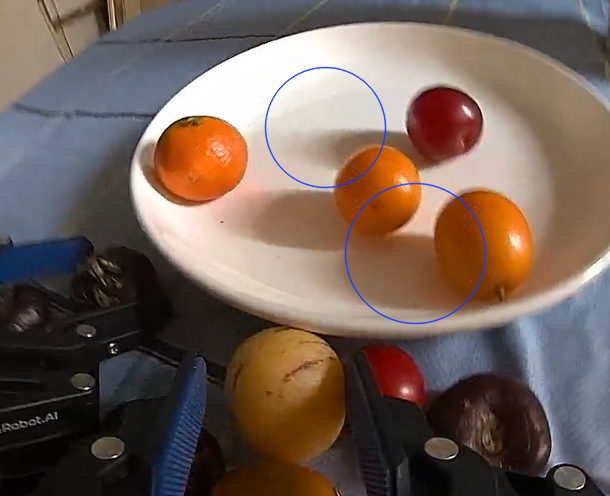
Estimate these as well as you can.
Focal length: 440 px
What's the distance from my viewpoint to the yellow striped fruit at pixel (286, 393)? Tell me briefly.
Looks like 11.6 centimeters.

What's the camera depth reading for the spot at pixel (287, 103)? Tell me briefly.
Roughly 28.0 centimeters.

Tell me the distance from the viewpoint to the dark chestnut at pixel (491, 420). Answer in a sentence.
I'd estimate 11.8 centimeters.

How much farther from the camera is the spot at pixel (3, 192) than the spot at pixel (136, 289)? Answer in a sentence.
The spot at pixel (3, 192) sits 12.8 centimeters further back.

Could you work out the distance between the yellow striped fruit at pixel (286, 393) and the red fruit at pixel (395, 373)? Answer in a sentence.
That's roughly 3.5 centimeters.

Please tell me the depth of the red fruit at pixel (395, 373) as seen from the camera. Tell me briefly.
Roughly 12.8 centimeters.

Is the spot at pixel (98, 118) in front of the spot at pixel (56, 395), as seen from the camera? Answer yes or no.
no

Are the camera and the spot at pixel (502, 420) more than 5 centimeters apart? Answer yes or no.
yes

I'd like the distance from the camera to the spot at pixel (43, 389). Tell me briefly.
Maybe 10.4 centimeters.

